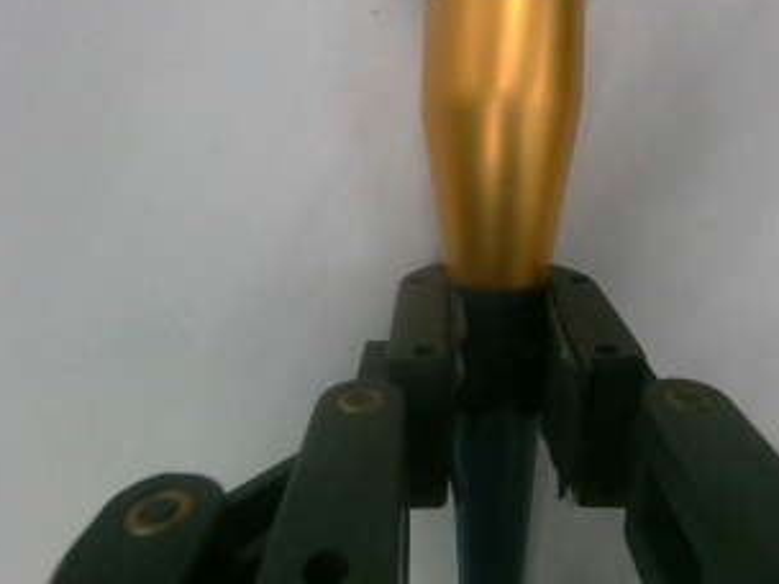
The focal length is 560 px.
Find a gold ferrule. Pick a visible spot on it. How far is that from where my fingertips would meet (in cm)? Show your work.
Where the fingertips would meet: at (488, 314), depth ~ 11.4 cm
Gold ferrule: at (503, 65), depth ~ 6.8 cm
Ahead = object depth - fingertip depth = 6.8 - 11.4 = -4.6 cm
Right of the fingertips ~ -0.2 cm
Down from the fingertips ~ -3.4 cm
Total distance = sqrt(ahead**2 + right**2 + down**2) = sqrt((-4.6)**2 + (-0.2)**2 + (-3.4)**2) = 5.7 cm
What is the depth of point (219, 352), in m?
0.105
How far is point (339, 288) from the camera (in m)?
0.105
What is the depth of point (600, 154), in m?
0.104
